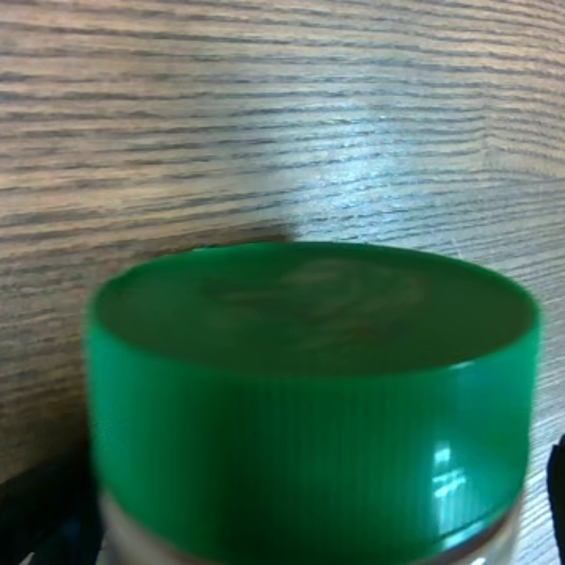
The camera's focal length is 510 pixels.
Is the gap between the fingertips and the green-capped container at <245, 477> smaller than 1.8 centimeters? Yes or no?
no
